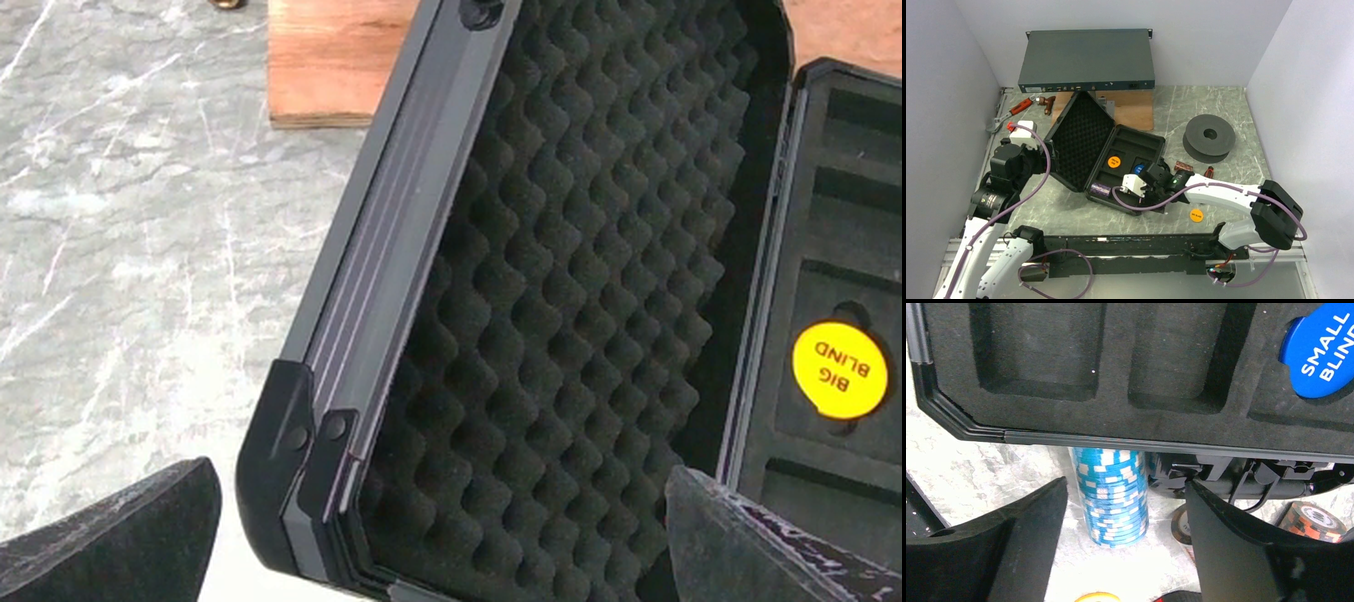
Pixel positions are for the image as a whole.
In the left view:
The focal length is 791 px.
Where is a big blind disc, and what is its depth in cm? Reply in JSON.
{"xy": [839, 370], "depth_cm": 38.0}
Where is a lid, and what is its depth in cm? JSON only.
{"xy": [555, 312], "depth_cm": 27.5}
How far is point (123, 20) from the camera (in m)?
0.452
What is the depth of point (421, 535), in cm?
22.4
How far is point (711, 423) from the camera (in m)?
0.347
